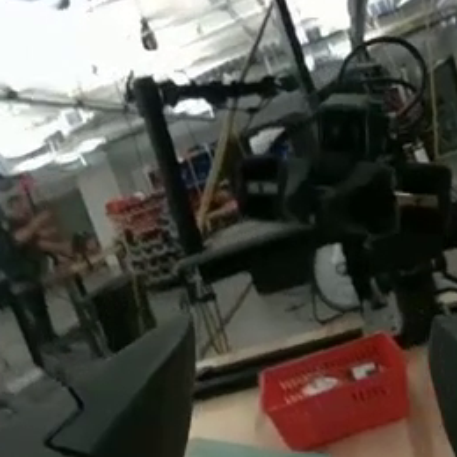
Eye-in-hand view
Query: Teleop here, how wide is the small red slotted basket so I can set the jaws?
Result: 0.14 m
